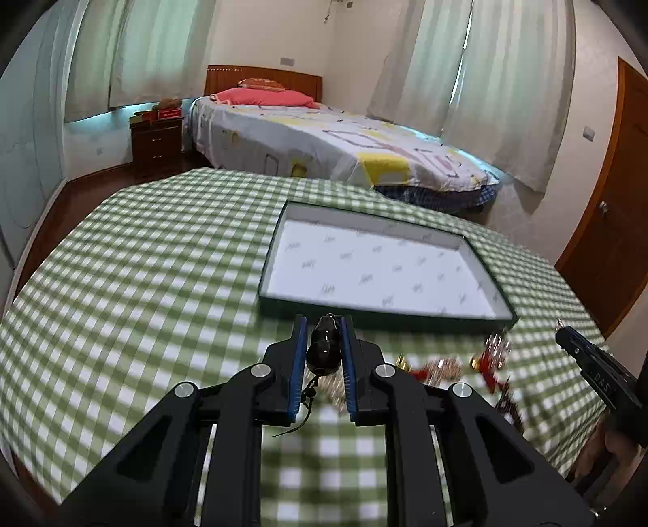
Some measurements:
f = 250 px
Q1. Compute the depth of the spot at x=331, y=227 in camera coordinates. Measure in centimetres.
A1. 40.6 cm

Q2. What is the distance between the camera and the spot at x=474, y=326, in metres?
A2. 0.254 m

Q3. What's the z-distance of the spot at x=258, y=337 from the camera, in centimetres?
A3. 22.4 cm

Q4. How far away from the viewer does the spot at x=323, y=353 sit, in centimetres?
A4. 10.6 cm

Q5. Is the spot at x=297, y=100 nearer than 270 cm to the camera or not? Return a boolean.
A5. true

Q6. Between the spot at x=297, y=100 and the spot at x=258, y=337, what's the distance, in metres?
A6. 2.282 m

